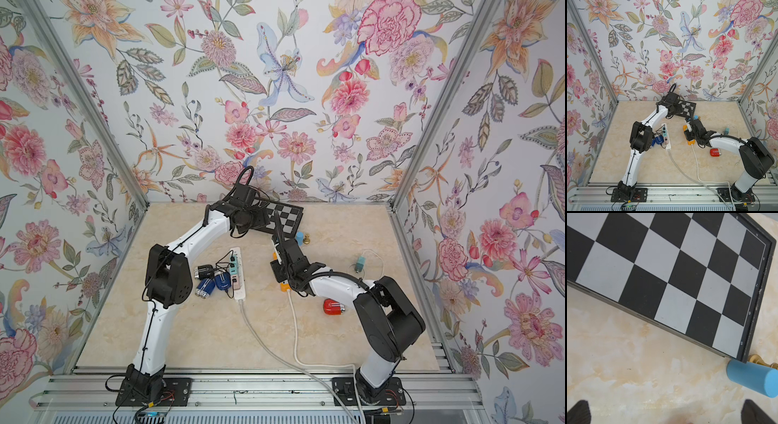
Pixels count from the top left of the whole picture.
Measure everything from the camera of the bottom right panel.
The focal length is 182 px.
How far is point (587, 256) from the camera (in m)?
0.148
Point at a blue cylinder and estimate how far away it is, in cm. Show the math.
Location: (754, 379)
Edges: (749, 388), (759, 364)
Size in pixels = √((759 - 749)² + (388 - 364)²) = 26 px
Real size ≈ 3.0 cm
Depth = focal length · real size / size in pixels = 182 · 3.0 / 26 = 21.0 cm
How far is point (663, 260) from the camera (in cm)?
17.5
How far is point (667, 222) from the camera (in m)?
0.179
